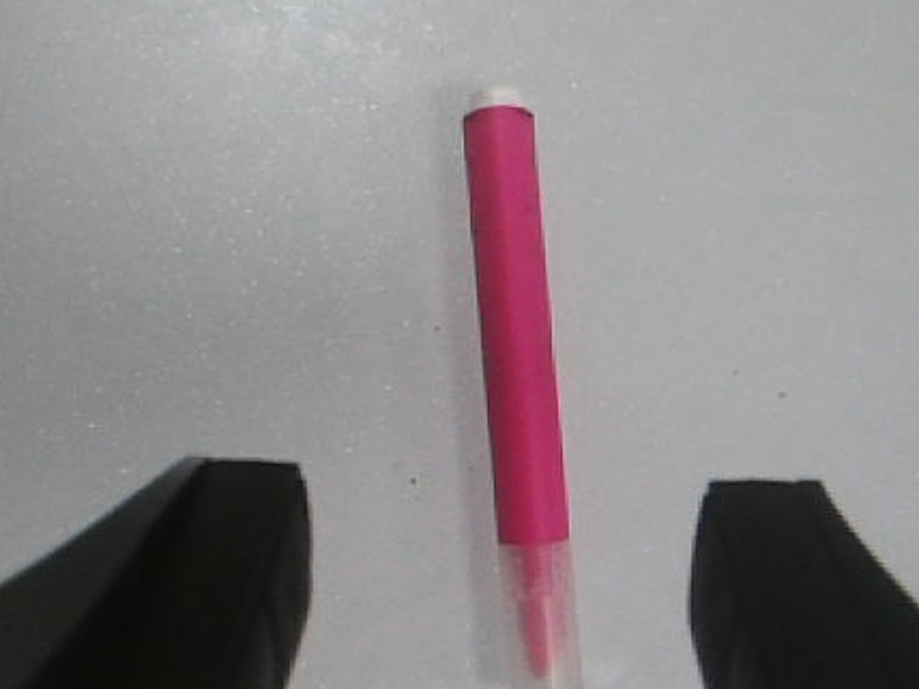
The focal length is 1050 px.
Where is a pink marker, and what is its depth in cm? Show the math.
Pixel: (501, 129)
Edge pixels: (488, 409), (557, 403)
Apparent span = √((557 − 488)² + (409 − 403)²) = 69 px
Actual span ≈ 1.4 cm
Depth = focal length × actual span / apparent span = 1050 × 1.4 / 69 = 21.3 cm
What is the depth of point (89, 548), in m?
0.090
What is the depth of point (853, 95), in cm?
24.8
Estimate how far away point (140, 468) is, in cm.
22.1
